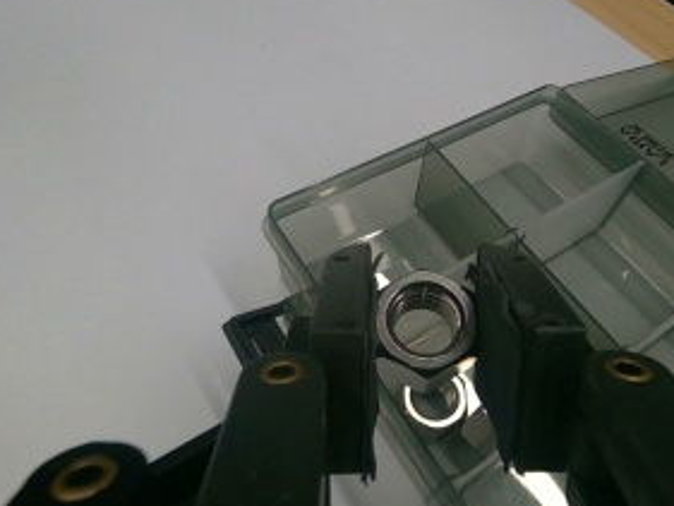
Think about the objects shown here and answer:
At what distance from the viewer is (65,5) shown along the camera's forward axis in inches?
11.53

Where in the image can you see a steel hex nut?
[428, 317]

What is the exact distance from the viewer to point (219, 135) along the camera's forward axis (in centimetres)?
24.2

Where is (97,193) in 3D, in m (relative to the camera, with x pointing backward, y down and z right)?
(-0.222, -0.025, -0.098)

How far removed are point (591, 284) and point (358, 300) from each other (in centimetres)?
15.1

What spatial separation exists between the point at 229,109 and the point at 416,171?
0.347ft

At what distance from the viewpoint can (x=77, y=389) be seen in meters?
0.177

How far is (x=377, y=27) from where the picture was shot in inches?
11.47

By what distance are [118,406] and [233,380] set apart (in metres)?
0.037

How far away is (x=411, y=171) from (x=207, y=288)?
0.286ft

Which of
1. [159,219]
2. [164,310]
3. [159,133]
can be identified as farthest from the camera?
[159,133]

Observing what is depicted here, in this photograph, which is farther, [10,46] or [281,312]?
[10,46]

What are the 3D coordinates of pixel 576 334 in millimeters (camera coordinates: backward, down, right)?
(-70, 11, 33)

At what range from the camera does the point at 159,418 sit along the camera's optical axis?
172mm

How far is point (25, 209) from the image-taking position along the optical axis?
0.712ft

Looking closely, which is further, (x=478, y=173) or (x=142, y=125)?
(x=142, y=125)

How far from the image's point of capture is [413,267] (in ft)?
0.664

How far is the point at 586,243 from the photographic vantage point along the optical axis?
0.684 ft
